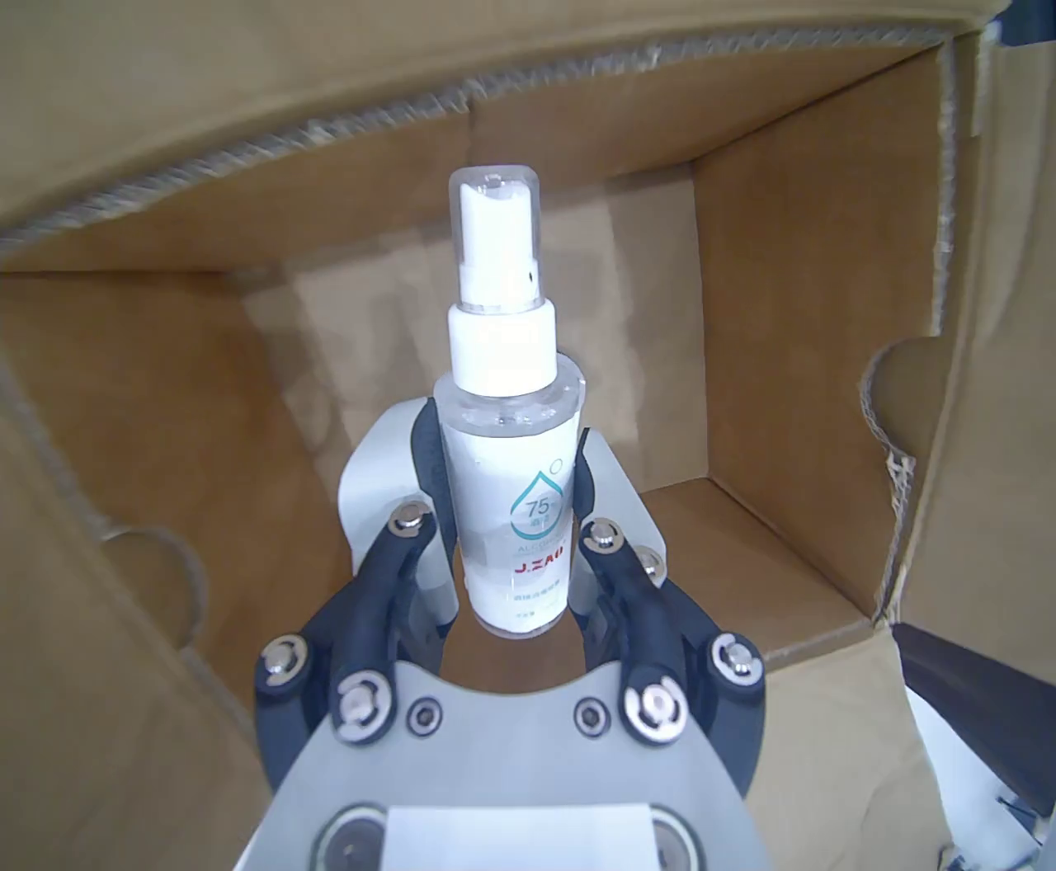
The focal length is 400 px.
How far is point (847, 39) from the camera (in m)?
0.09
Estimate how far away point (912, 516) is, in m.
0.16
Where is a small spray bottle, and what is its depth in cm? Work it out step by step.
Pixel: (511, 397)
Edge pixels: (434, 396), (582, 406)
Span in the image = √((582 - 434)² + (406 - 396)²) = 148 px
Actual span ≈ 4.1 cm
Depth = focal length · actual span / span in the image = 400 · 4.1 / 148 = 11.1 cm
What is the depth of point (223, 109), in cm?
7.5
